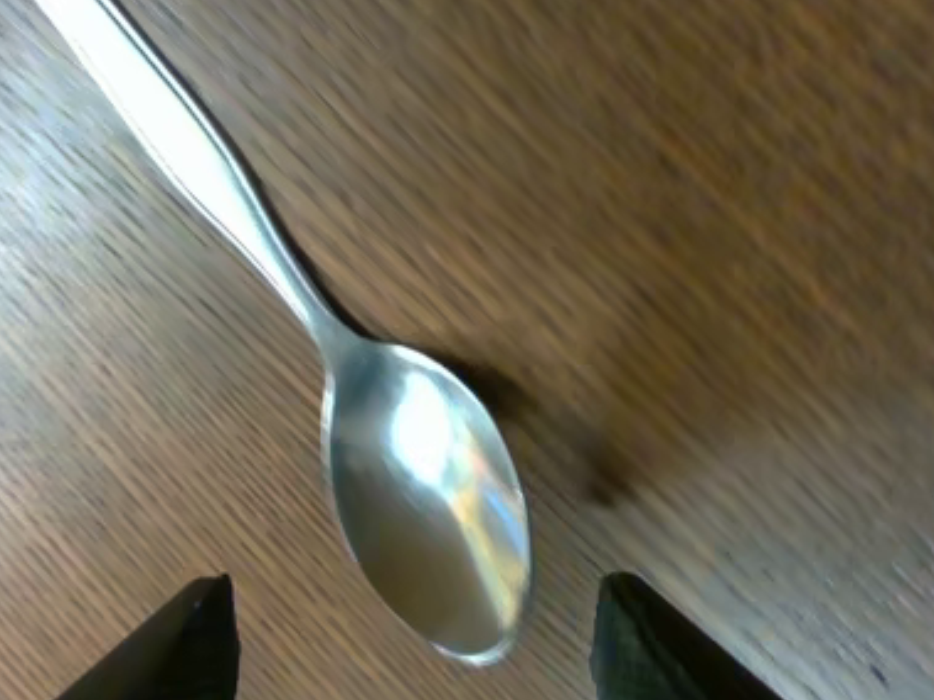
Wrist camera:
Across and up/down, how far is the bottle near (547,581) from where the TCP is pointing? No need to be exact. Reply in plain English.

I can't see the bottle here.

